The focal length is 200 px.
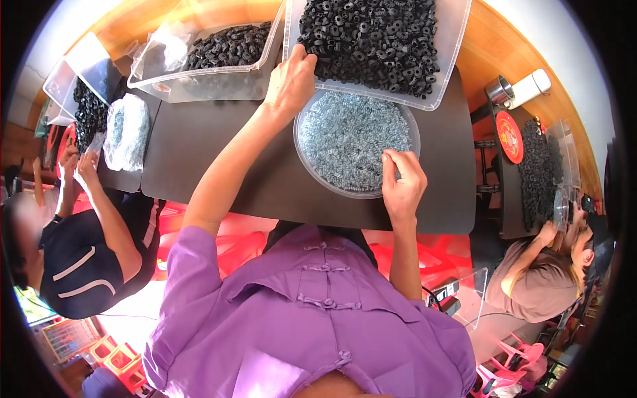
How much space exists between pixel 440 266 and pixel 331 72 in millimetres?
851

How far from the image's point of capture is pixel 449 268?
0.675 m

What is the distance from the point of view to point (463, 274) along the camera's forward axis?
635 mm

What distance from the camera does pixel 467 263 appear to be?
676 mm

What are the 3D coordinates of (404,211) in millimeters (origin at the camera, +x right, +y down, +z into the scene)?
(145, 33, 287)

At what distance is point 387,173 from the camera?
30.3cm

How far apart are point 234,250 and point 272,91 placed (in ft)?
2.408

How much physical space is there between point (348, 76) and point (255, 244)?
0.831m

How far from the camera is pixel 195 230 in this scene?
23.7 cm

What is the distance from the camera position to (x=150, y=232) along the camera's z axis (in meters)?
0.575

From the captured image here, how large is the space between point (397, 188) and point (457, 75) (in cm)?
46.5

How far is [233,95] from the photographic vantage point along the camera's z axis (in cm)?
37.0

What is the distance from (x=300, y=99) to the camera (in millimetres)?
273

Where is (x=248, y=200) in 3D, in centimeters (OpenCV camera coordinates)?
(-13.5, 2.3, 43.4)

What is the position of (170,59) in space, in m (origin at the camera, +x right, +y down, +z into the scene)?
(-0.379, -0.355, 0.368)

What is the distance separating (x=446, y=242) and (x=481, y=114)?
2.420 ft

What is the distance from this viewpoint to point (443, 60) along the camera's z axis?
261mm

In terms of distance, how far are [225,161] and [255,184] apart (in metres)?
0.158

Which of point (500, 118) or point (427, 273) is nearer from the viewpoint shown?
point (500, 118)
